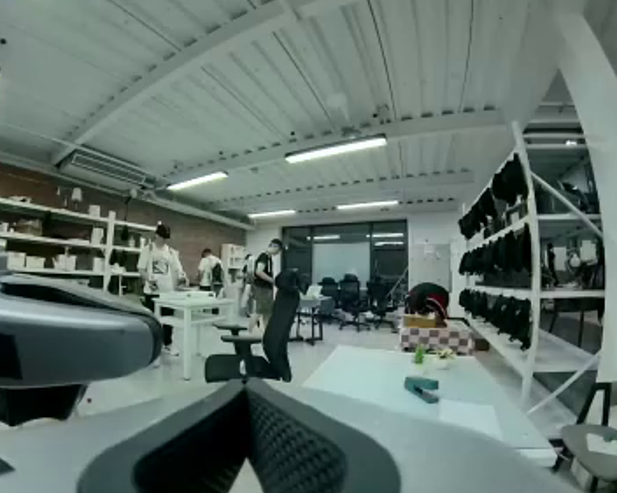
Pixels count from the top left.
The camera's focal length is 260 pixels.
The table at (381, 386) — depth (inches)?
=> 31.8 inches
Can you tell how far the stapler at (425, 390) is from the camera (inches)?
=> 28.6 inches
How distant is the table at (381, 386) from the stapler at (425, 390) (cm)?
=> 14.1 centimeters
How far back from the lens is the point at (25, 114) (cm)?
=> 180.5 centimeters
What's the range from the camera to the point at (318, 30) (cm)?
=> 175.3 centimeters
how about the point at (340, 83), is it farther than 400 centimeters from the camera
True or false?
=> false
